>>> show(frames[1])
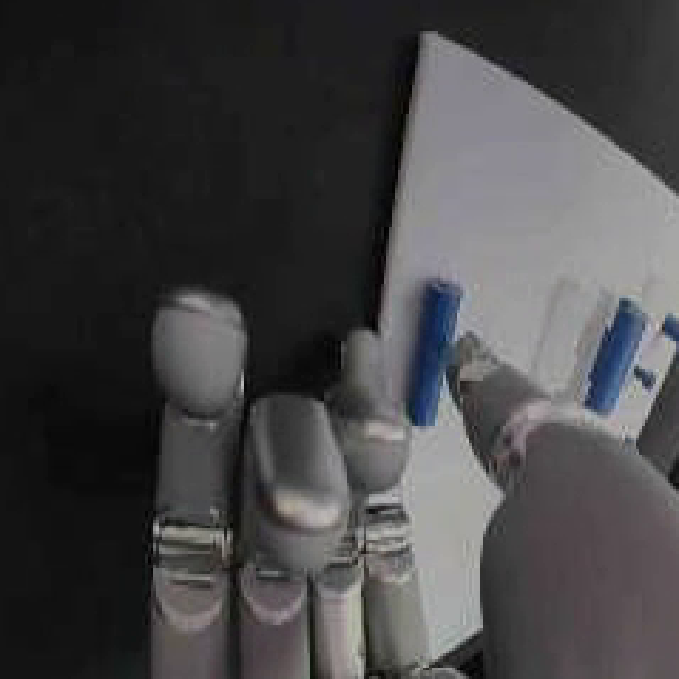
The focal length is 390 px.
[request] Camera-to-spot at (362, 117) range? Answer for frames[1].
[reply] The depth is 12.1 centimeters.
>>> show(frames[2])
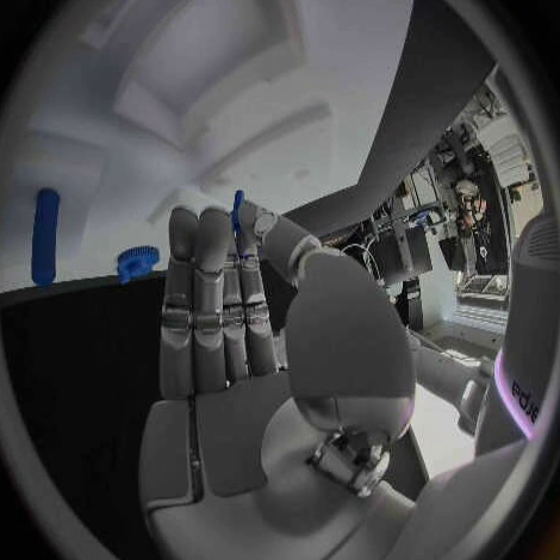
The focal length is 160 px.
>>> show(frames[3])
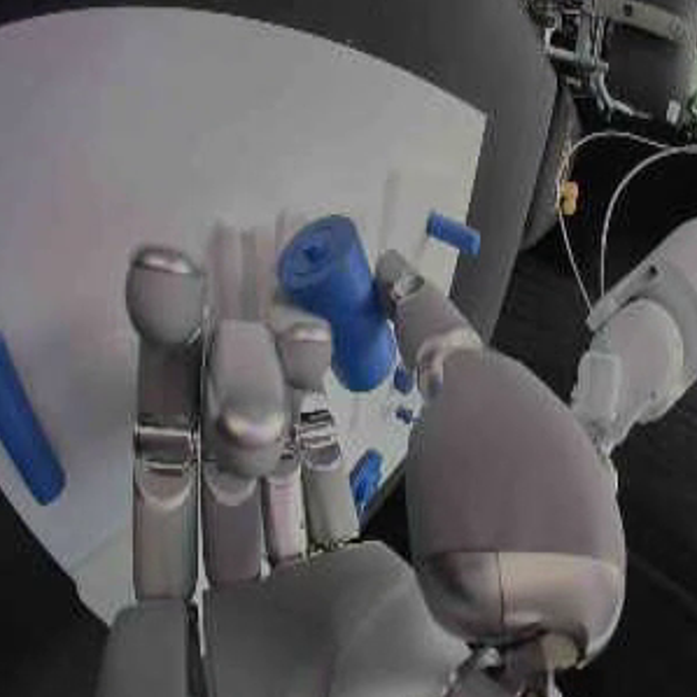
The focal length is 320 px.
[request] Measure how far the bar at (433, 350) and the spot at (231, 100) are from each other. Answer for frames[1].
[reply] I get 9.5 centimeters.
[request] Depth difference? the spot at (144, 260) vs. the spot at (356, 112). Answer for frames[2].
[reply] Close to 7.8 centimeters.
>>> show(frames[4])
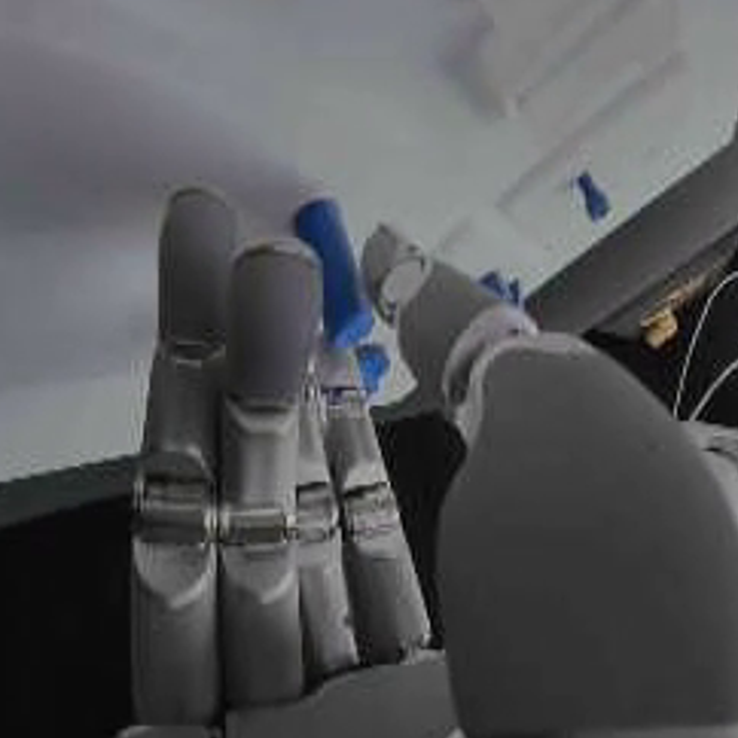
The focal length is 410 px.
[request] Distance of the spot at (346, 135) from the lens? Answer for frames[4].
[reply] About 12.8 centimeters.
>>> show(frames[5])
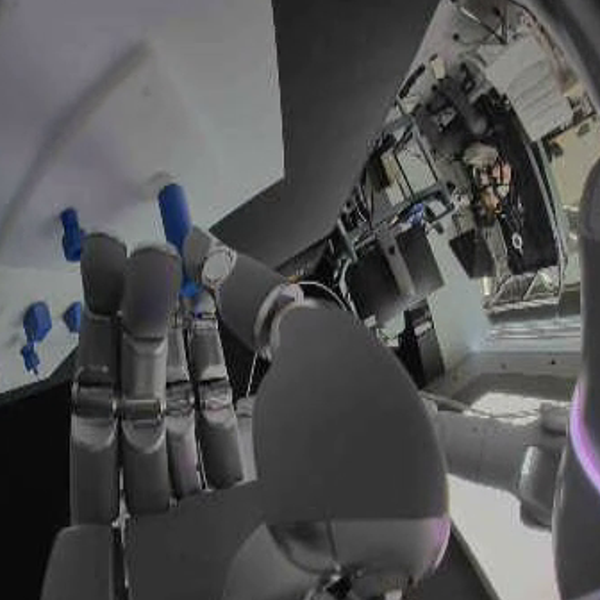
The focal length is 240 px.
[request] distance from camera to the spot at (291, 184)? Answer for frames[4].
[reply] It's roughly 13.7 centimeters from the lens.
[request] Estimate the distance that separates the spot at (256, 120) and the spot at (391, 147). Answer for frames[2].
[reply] It's about 16.9 centimeters.
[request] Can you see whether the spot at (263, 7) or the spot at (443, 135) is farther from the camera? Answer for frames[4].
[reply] The spot at (443, 135) is deeper.
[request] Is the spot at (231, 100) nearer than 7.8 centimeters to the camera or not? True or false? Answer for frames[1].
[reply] False
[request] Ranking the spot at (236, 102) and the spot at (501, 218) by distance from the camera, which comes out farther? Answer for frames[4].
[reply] Farther: the spot at (501, 218)
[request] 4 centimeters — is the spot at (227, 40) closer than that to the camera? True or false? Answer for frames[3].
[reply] False
